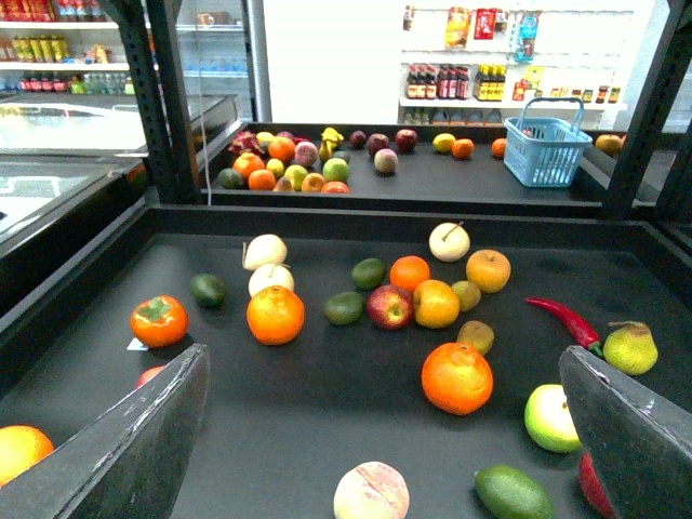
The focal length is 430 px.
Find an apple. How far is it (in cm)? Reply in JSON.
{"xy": [389, 306], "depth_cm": 74.3}
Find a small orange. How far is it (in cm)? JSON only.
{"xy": [410, 273], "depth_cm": 81.7}
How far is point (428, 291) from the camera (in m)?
0.753
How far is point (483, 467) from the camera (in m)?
0.537
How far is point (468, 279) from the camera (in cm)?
87.0
